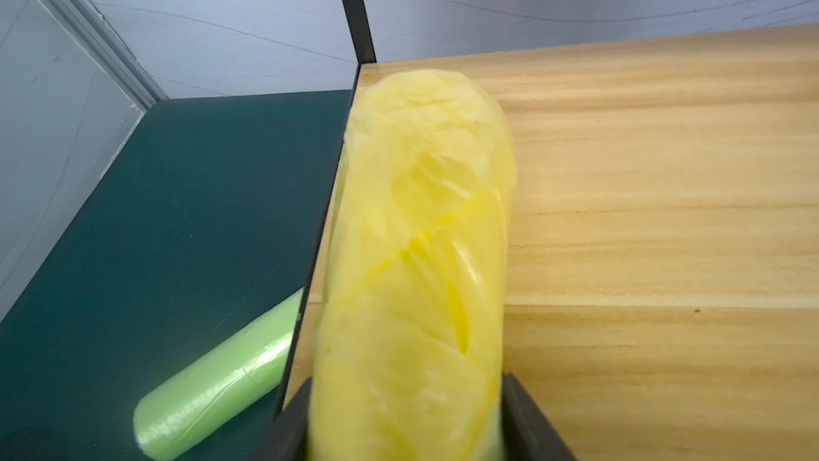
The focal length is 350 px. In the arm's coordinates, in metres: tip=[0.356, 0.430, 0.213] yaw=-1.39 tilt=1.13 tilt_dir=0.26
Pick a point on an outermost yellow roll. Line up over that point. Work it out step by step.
Outermost yellow roll: pixel (407, 448)
Going straight down, the gripper lands at: (419, 403)
Offset right in the image ≈ 0.001 m
Offset up in the image ≈ -0.011 m
Image right, in the arm's axes = (cos(yaw), sin(yaw)) = (cos(-1.39), sin(-1.39)) = (0.180, -0.984)
Image up, in the arm's axes = (-sin(yaw), cos(yaw)) = (0.984, 0.180)
Move = offset right × image right + offset up × image up = 0.001 × (0.180, -0.984) + (-0.011) × (0.984, 0.180) = (-0.011, -0.003) m
New position = tip + move = (0.356, 0.430) + (-0.011, -0.003) = (0.345, 0.427) m
Length of the move = √((-0.011)² + (-0.003)²) = 0.011 m
Lined up before the move (within 0.02 m)? 0.011 < 0.02, so yes
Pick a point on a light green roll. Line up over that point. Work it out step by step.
Light green roll: pixel (208, 393)
Going straight down, the gripper lands at: (419, 403)
Offset right in the image ≈ -0.179 m
Offset up in the image ≈ 0.036 m
Image right, in the arm's axes = (cos(yaw), sin(yaw)) = (cos(-1.39), sin(-1.39)) = (0.180, -0.984)
Image up, in the arm's axes = (-sin(yaw), cos(yaw)) = (0.984, 0.180)
Move = offset right × image right + offset up × image up = -0.179 × (0.180, -0.984) + 0.036 × (0.984, 0.180) = (0.003, 0.183) m
New position = tip + move = (0.356, 0.430) + (0.003, 0.183) = (0.359, 0.613) m
Length of the move = √(0.003² + 0.183²) = 0.183 m
Lined up before the move (within 0.02 m)? 0.183 ≥ 0.02, so no
